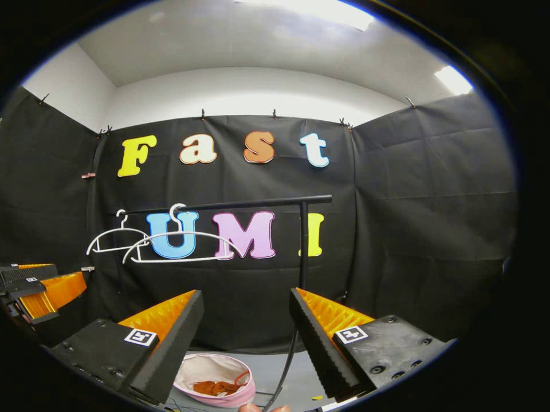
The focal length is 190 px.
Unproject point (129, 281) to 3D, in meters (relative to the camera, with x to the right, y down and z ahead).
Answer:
(-0.931, 0.575, 0.818)

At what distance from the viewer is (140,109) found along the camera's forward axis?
1.073m

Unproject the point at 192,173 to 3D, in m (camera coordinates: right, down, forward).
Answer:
(-0.509, -0.235, 1.042)

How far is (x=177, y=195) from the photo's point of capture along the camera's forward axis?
992 millimetres

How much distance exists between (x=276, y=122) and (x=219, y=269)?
1216 millimetres

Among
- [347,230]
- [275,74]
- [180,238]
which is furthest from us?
[275,74]

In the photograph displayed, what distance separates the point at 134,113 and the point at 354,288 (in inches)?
92.74

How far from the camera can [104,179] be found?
83.1 cm

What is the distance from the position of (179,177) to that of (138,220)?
40.4cm

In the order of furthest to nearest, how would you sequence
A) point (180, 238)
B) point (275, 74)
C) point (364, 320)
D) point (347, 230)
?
1. point (275, 74)
2. point (347, 230)
3. point (180, 238)
4. point (364, 320)

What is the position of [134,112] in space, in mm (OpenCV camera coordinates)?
(-1169, -964, 1040)

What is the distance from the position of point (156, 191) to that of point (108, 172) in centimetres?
44.2

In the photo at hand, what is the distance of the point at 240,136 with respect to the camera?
3.833 feet

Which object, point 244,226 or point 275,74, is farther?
point 275,74

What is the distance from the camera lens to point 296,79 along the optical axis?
1.736 meters

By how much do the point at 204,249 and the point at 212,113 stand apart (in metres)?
1.179

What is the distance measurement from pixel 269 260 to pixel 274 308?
1.256 feet

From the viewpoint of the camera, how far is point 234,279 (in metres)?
0.988

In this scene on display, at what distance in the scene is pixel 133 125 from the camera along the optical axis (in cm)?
97.6

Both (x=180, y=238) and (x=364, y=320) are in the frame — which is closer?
(x=364, y=320)

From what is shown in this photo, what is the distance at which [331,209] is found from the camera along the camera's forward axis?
117.0cm

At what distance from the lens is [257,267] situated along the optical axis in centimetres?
102.8

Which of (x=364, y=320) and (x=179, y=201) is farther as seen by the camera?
(x=179, y=201)
